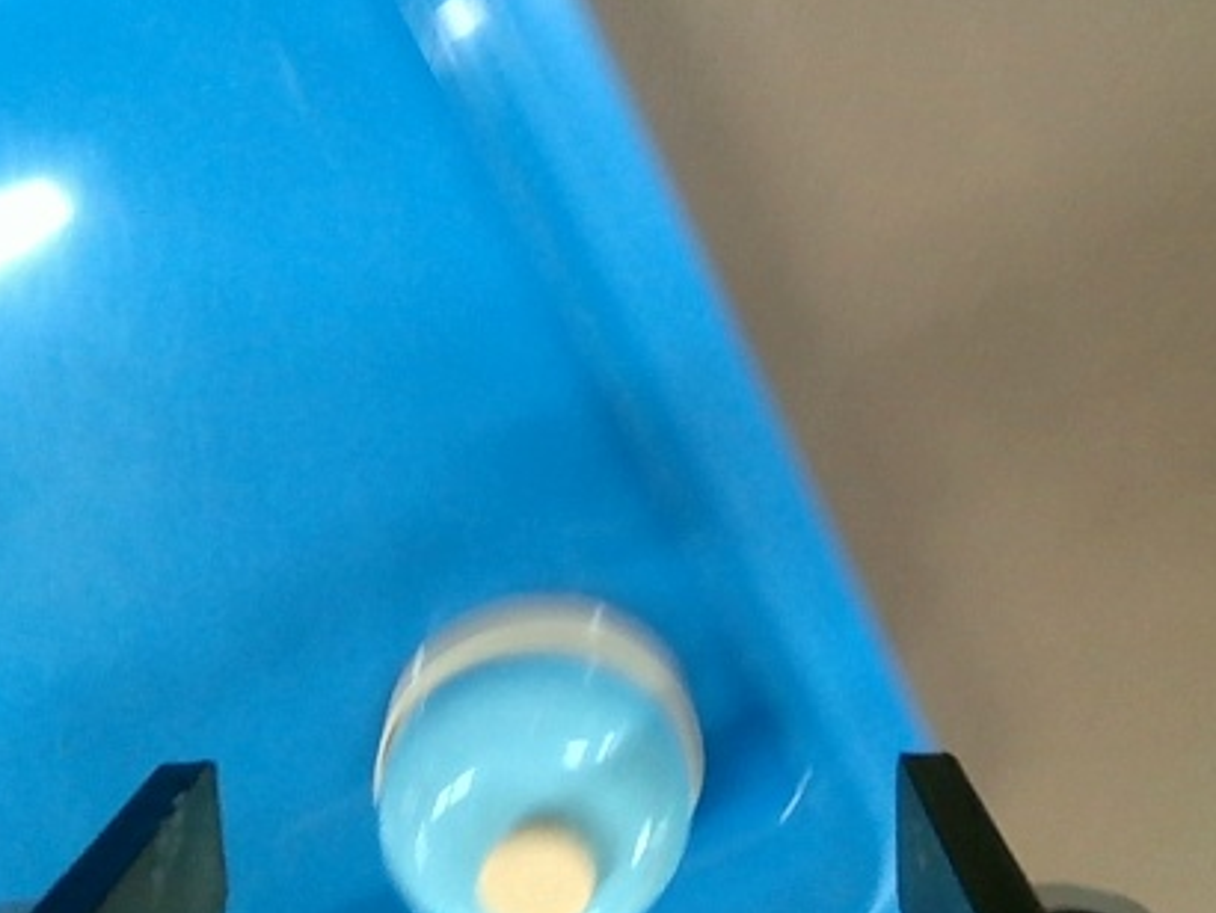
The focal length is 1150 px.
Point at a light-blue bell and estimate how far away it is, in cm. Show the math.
Location: (544, 772)
Edges: (375, 779), (704, 779)
Size in pixels = 704 − 375 = 329 px
Actual size ≈ 6.0 cm
Distance from the camera = focal length × actual size ÷ size in pixels = 1150 × 6.0 ÷ 329 = 21.0 cm
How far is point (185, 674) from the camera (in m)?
0.227
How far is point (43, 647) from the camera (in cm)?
22.4
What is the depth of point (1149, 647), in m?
0.242
